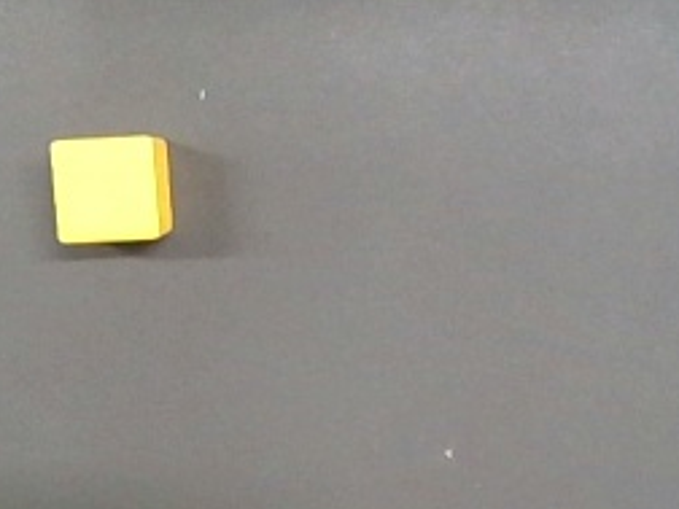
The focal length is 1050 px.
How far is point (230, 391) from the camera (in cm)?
57.4
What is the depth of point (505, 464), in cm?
57.8
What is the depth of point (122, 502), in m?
0.59
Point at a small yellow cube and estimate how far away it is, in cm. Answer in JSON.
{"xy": [111, 179], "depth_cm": 50.9}
